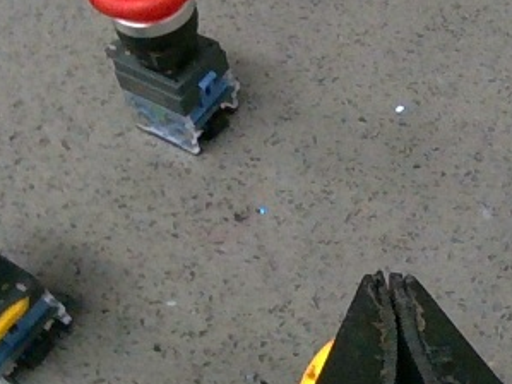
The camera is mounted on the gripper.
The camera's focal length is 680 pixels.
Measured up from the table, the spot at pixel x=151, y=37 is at 6.1 cm.
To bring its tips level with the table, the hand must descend 12.3 cm.
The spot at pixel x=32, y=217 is 0.0 cm above the table.
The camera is 21.6 cm above the table.
